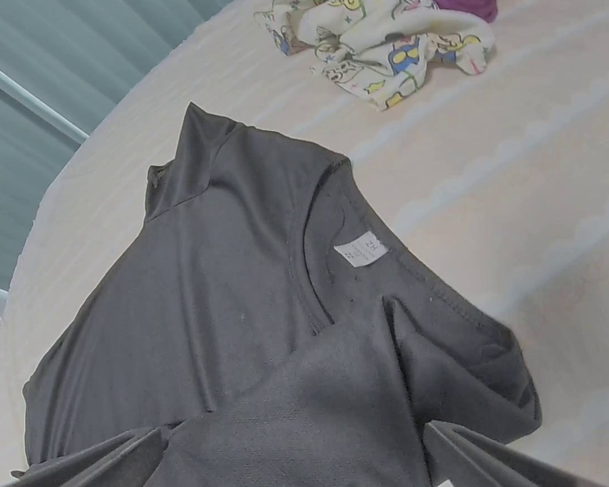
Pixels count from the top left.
**Is the gap between the camera and pixel (x=239, y=376) smaller than 0.4 metres?**
yes

**How far apart, point to point, are pixel (x=239, y=376) and pixel (x=488, y=210)? I need it in metres. Roughly is fine.**
0.20 metres

**Looking at this photo, what's the depth of pixel (x=498, y=226)? I need it in metres. Roughly is fine.**
0.16 metres

**How far away does pixel (x=61, y=235) sit from the point where this was shot? I need it in metres. Roughly is fine.**
0.59 metres

**what depth is pixel (x=310, y=137) at
I need it in metres. Roughly is fine.**
0.28 metres

**camera to pixel (x=270, y=241) distance pls
I need it in metres. Roughly is fine.**
0.23 metres

